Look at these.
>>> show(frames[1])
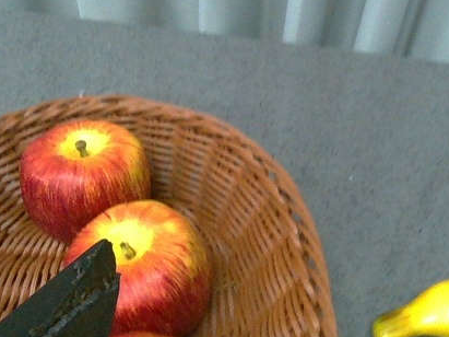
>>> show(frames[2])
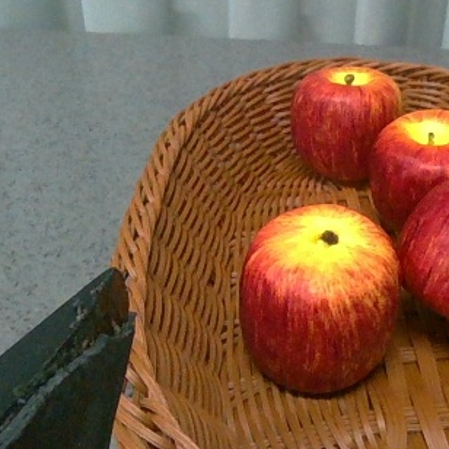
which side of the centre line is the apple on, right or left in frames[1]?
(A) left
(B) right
A
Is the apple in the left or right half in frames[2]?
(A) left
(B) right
B
